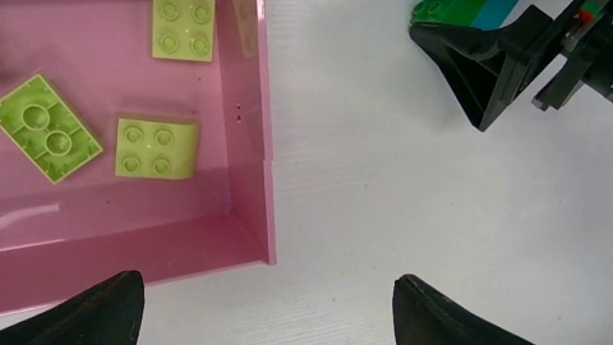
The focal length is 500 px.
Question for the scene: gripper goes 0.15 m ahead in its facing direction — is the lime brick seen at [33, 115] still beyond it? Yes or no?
no
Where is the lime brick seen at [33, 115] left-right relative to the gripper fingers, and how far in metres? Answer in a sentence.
The lateral shift required before the jaws line up with the lime brick seen at [33, 115] is 0.117 m left.
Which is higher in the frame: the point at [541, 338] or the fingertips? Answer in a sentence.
The fingertips are higher in the frame.
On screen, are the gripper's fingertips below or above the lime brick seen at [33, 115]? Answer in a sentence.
In the image, the gripper's fingertips are below the lime brick seen at [33, 115].
